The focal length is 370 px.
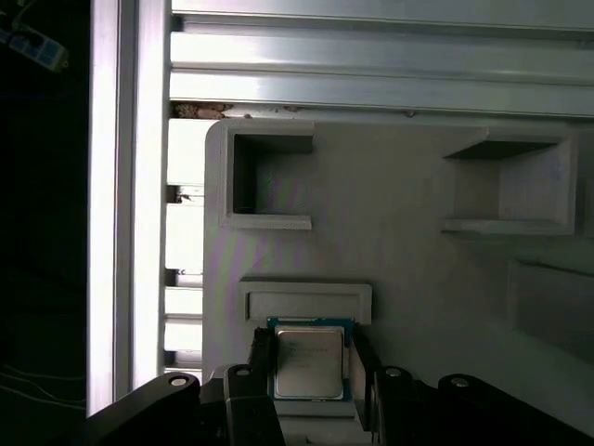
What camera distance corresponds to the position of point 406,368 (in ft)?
0.562

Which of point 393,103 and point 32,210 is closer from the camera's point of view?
point 393,103

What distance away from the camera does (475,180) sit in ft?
0.546

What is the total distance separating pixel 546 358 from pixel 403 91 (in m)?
0.142

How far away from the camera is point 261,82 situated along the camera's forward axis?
172 millimetres

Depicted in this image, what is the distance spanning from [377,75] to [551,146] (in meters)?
0.080

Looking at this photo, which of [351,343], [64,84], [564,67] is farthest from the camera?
[64,84]

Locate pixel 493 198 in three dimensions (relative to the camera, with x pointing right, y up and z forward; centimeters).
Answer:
(9.0, 1.4, 16.7)

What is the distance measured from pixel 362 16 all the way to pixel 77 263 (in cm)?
107.2

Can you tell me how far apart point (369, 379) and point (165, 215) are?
11.7 centimetres

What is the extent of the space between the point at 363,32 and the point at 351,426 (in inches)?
7.26

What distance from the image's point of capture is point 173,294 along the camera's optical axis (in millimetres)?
177

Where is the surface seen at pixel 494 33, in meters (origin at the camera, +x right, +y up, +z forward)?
(0.094, 0.092, 0.171)

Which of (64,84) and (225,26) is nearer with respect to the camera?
(225,26)

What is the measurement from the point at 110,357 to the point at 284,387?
8.6 cm

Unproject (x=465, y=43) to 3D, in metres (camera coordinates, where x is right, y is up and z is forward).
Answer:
(0.080, 0.088, 0.171)

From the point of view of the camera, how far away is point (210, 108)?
176 mm

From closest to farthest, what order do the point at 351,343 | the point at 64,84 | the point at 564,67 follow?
the point at 351,343
the point at 564,67
the point at 64,84

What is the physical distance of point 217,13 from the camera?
16.9cm

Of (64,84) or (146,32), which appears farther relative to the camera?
(64,84)

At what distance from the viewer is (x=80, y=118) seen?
0.988 m

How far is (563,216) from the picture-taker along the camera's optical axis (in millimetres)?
129

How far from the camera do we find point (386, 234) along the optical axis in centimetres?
16.8
